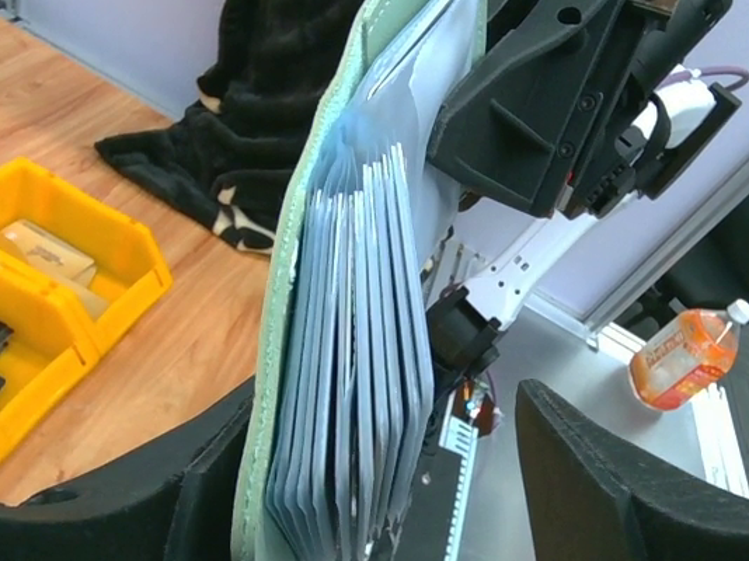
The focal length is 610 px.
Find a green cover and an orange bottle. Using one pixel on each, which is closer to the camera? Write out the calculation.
Green cover: at (264, 557), depth ≈ 9.3 cm
Orange bottle: at (685, 359), depth ≈ 87.0 cm
Comparison: 9.3 < 87.0
Closer: green cover
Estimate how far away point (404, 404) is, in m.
0.096
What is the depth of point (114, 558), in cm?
5.7
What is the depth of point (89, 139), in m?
0.748
